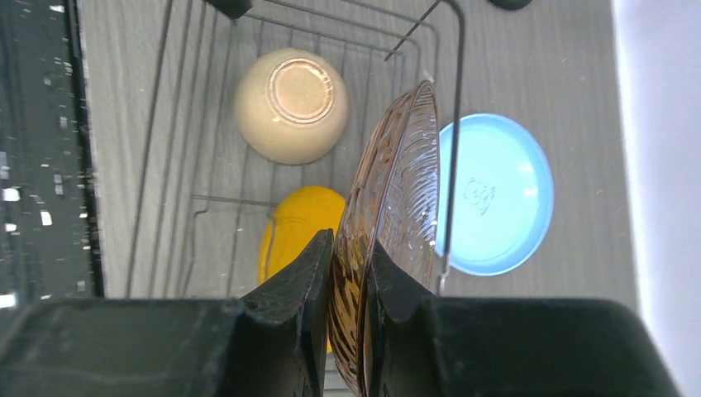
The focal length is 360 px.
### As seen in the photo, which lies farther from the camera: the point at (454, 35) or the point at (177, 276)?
the point at (454, 35)

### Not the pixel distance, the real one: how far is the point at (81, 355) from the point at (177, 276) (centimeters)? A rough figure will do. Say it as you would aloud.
thirty-seven centimetres

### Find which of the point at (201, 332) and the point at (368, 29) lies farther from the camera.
the point at (368, 29)

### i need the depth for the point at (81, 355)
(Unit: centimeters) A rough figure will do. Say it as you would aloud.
three centimetres

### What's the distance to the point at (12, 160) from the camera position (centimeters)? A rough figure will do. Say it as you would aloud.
thirty-two centimetres

